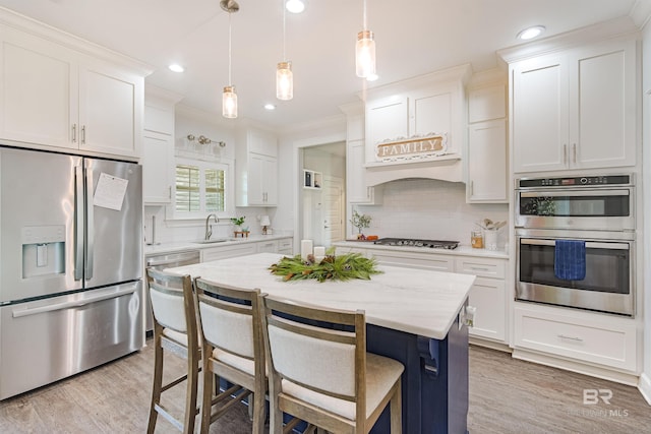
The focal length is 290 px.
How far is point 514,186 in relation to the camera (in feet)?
8.86

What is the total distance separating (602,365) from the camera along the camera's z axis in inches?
92.0

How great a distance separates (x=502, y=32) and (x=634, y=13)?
32.7 inches

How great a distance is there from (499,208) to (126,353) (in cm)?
408

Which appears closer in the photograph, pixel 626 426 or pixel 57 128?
pixel 626 426

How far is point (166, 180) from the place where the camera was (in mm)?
3631

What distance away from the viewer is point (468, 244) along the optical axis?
3500mm

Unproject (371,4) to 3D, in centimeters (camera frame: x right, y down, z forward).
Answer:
(32, -147, 204)

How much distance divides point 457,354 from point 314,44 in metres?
2.53

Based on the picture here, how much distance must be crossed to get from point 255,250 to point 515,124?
11.7ft

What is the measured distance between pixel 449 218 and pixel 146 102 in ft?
12.6

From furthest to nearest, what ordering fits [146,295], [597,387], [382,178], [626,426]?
[382,178], [146,295], [597,387], [626,426]

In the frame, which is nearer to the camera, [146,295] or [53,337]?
[53,337]

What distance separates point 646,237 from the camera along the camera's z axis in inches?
84.4

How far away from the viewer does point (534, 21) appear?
7.39ft

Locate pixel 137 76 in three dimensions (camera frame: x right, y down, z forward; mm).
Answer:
(-1832, -1370, 2879)

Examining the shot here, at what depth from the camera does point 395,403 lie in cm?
122

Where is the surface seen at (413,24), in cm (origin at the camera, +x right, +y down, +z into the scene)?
(68, -149, 229)

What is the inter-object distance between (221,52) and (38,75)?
54.3 inches

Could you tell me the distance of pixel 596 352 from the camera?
2.35 m

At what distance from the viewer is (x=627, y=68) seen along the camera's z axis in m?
2.27

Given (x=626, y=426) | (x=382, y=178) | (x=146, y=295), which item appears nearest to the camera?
(x=626, y=426)

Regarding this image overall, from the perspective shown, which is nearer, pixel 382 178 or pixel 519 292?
pixel 519 292
